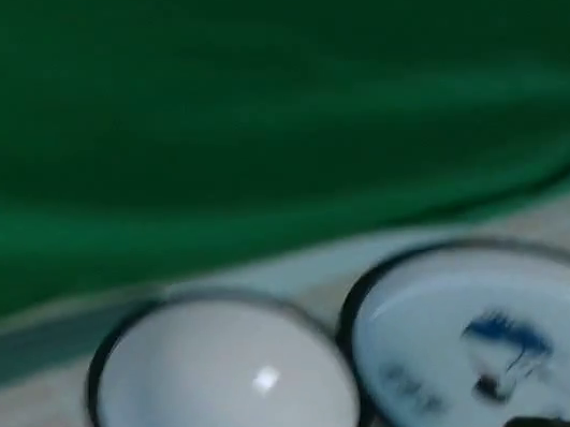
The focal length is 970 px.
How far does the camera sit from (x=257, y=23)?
0.48m

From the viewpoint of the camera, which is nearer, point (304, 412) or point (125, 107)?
point (304, 412)

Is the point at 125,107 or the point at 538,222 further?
the point at 538,222

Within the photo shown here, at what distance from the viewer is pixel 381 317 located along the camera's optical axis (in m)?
0.47

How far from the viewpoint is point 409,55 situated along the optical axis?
0.55 metres

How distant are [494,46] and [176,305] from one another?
0.28 meters

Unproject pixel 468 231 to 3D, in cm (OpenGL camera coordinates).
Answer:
(10.5, -1.0, -56.3)

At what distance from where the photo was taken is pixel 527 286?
508mm

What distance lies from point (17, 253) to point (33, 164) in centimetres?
4.5

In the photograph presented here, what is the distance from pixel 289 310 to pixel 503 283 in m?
0.15

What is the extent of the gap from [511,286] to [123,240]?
20.1 centimetres

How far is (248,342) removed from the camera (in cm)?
40.9

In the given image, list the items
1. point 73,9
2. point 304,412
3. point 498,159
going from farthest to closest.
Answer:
point 498,159
point 73,9
point 304,412

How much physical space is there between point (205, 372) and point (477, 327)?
148 millimetres

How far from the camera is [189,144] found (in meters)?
0.50

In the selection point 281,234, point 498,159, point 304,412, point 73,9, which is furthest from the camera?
point 498,159

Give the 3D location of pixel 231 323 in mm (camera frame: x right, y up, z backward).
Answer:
(-23, -47, -409)

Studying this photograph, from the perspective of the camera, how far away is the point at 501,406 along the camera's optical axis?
17.29 inches

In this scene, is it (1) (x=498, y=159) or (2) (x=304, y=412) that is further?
(1) (x=498, y=159)

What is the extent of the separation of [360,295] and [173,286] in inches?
4.15

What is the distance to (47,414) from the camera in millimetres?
402

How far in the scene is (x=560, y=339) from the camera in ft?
1.58

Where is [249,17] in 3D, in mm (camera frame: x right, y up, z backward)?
(-18, 96, -479)
